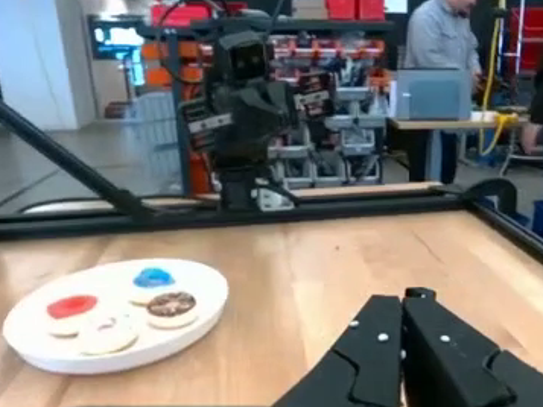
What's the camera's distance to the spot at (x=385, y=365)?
3 inches
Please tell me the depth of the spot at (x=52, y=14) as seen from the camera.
184 inches
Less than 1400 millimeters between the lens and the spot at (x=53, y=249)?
Yes
